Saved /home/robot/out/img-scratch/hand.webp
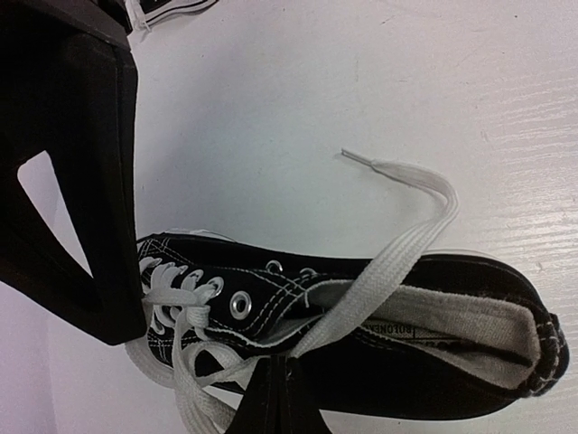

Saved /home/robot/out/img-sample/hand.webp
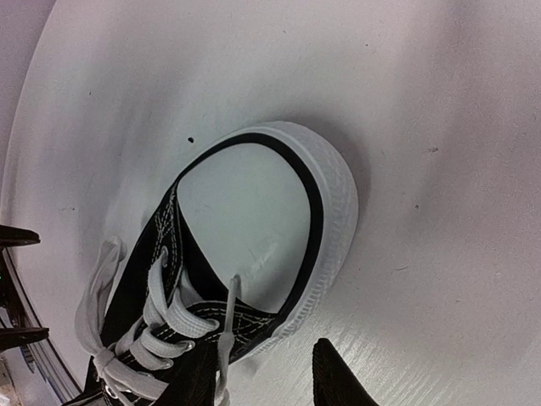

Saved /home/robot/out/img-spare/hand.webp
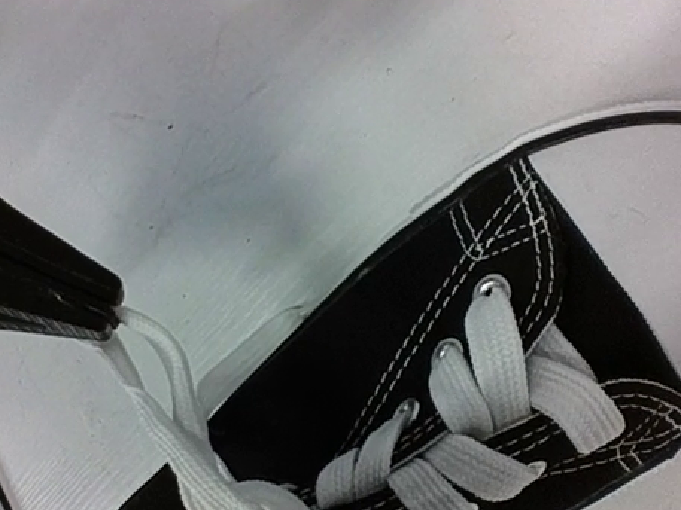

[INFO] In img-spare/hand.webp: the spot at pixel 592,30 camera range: 138 mm
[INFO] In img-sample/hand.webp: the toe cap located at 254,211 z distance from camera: 96 mm
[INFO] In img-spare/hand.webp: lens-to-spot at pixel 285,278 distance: 171 mm
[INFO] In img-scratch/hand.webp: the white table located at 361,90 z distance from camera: 156 mm
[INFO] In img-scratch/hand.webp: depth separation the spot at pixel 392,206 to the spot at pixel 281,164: 41 mm
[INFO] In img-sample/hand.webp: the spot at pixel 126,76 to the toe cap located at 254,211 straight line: 183 mm
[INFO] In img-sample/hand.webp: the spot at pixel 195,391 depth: 63 mm
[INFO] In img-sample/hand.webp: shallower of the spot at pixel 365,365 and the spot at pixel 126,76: the spot at pixel 365,365
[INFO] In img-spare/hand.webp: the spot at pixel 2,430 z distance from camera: 234 mm
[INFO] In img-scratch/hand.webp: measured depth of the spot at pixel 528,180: 101 mm
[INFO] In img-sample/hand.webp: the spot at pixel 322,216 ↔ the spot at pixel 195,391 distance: 63 mm
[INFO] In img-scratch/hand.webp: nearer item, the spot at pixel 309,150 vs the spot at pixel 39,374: the spot at pixel 309,150
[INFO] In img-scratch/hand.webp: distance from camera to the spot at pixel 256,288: 98 mm
